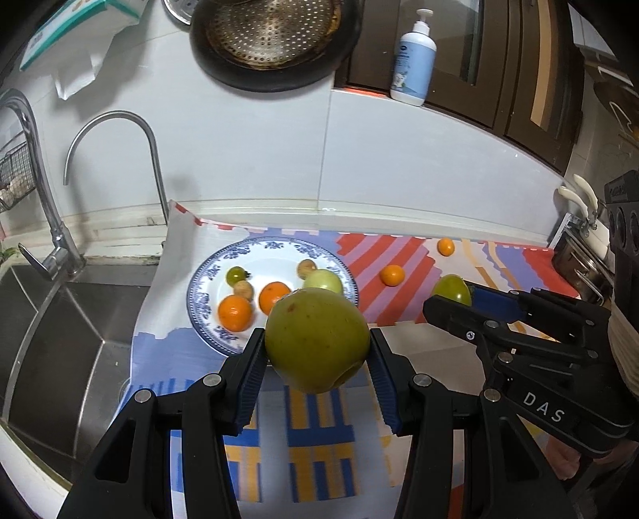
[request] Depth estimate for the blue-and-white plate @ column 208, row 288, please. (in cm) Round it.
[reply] Looks like 30 cm.
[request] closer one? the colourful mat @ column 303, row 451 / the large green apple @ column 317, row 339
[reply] The large green apple is the nearer one.
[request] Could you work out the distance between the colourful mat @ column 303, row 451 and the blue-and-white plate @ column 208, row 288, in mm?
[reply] Close to 224 mm.
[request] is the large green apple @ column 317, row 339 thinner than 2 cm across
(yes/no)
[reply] no
